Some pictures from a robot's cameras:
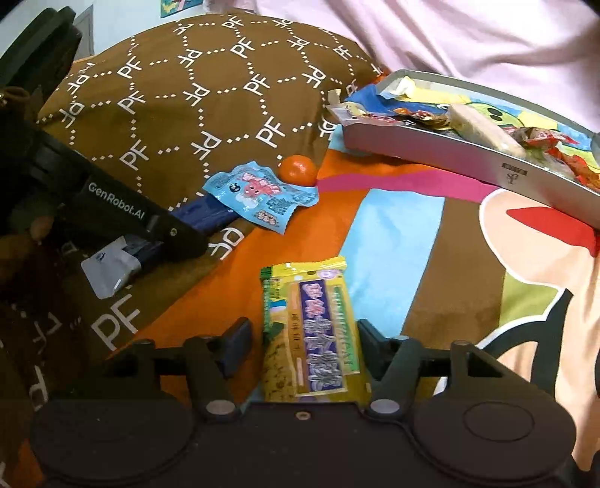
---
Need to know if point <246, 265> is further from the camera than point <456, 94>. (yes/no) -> No
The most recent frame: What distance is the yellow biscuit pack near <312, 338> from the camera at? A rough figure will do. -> Approx. 130 mm
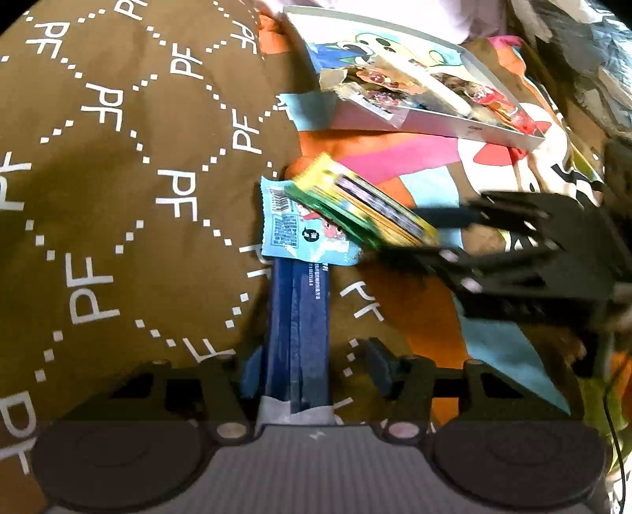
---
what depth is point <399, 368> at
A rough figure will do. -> Approx. 101 mm
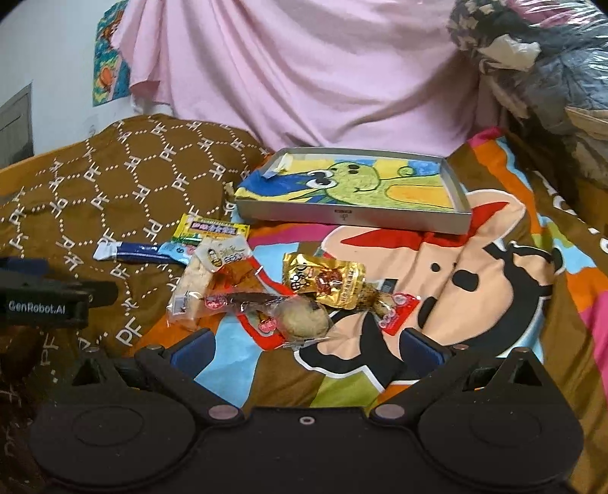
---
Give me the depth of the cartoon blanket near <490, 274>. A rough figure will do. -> Approx. 274 mm
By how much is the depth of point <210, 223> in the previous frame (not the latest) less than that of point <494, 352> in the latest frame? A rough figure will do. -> 34 mm
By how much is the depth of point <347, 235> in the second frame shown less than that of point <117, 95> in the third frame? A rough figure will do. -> 443 mm
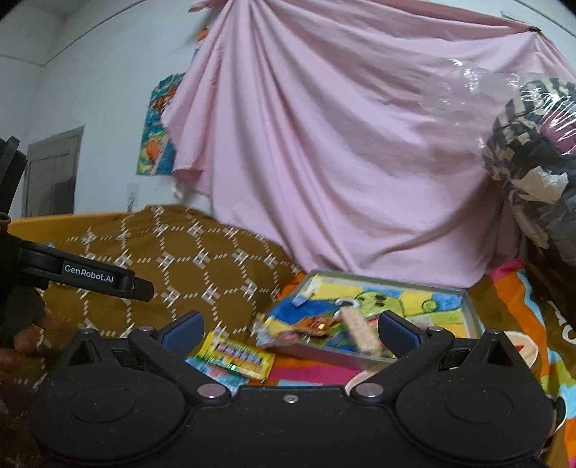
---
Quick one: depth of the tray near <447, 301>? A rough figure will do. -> Approx. 494 mm
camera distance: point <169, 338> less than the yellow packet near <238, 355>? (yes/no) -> Yes
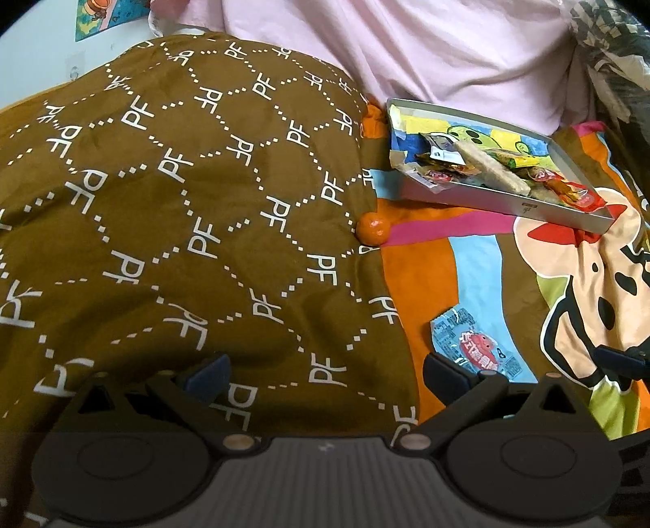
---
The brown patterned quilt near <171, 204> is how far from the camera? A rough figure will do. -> Approx. 203 mm
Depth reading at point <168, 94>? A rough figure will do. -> Approx. 217 mm
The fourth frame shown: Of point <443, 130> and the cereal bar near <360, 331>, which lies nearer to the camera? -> The cereal bar near <360, 331>
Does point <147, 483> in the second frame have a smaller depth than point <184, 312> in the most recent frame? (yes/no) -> Yes
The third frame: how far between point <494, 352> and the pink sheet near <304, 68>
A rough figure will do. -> Approx. 640 mm
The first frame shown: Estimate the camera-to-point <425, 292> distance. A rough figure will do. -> Approx. 177 mm
